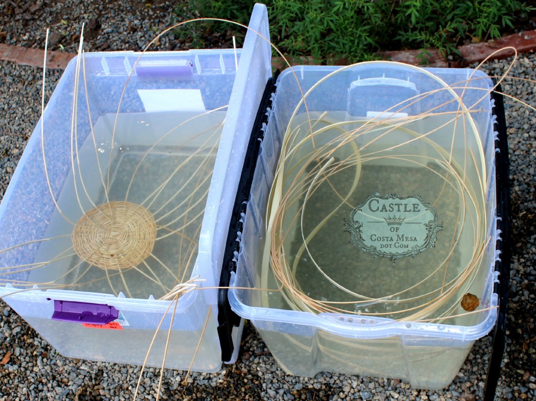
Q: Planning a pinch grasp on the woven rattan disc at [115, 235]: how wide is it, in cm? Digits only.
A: 16
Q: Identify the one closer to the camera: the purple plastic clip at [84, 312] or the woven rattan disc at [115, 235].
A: purple plastic clip
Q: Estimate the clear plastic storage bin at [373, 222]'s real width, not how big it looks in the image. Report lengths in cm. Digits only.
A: 47
